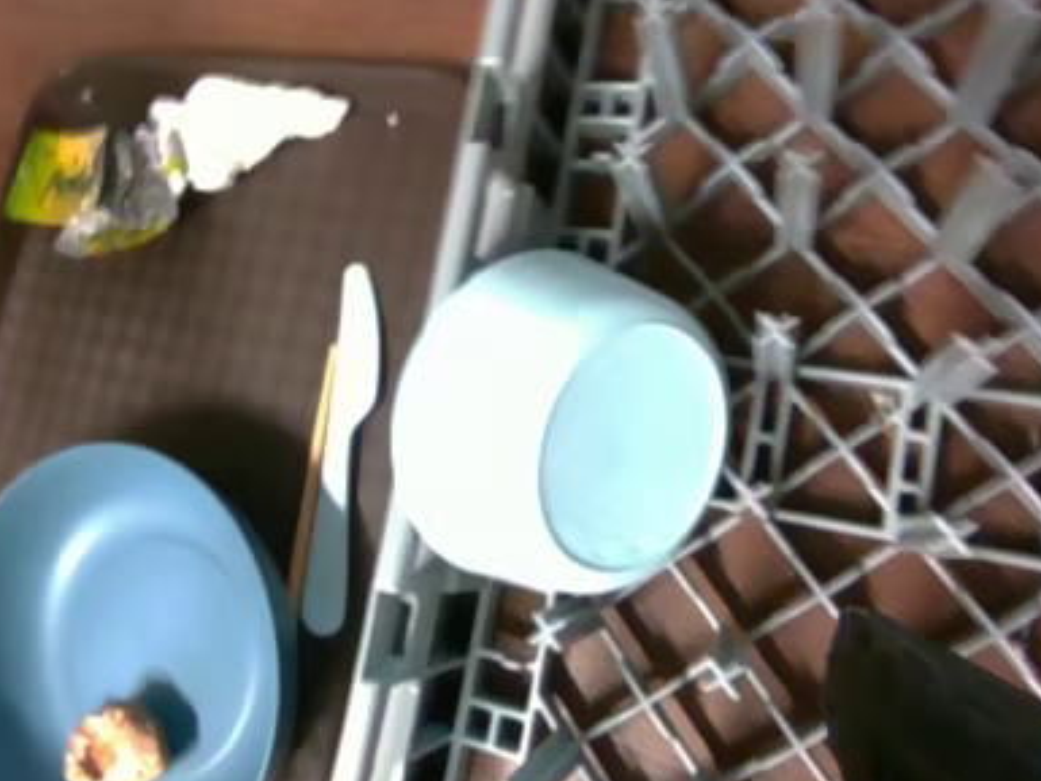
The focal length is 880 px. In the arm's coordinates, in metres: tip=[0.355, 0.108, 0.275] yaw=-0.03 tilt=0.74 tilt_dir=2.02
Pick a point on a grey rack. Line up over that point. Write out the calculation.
Grey rack: pixel (950, 493)
Where the gripper would land: (674, 596)
Gap right in the image ≈ 0.098 m
Gap up in the image ≈ 0.038 m
Image right, in the arm's axes = (cos(yaw), sin(yaw)) = (cos(-0.03), sin(-0.03)) = (1.000, -0.030)
Image up, in the arm's axes = (-sin(yaw), cos(yaw)) = (0.030, 1.000)
Move = gap right × image right + gap up × image up = 0.098 × (1.000, -0.030) + 0.038 × (0.030, 1.000) = (0.099, 0.035) m
New position = tip + move = (0.355, 0.108) + (0.099, 0.035) = (0.454, 0.143) m
Length of the move = √(0.099² + 0.035²) = 0.105 m
Lined up before the move (within 0.02 m)? 0.105 ≥ 0.02, so no
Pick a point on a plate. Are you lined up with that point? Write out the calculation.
Plate: pixel (114, 603)
Where the gripper would land: (674, 596)
Gap right in the image ≈ -0.271 m
Gap up in the image ≈ -0.011 m
Image right, in the arm's axes = (cos(yaw), sin(yaw)) = (cos(-0.03), sin(-0.03)) = (1.000, -0.030)
Image up, in the arm's axes = (-sin(yaw), cos(yaw)) = (0.030, 1.000)
Move = gap right × image right + gap up × image up = -0.271 × (1.000, -0.030) + (-0.011) × (0.030, 1.000) = (-0.271, -0.003) m
New position = tip + move = (0.355, 0.108) + (-0.271, -0.003) = (0.084, 0.105) m
Length of the move = √((-0.271)² + (-0.003)²) = 0.271 m
Lined up (within 0.02 m)? 0.271 ≥ 0.02, so no
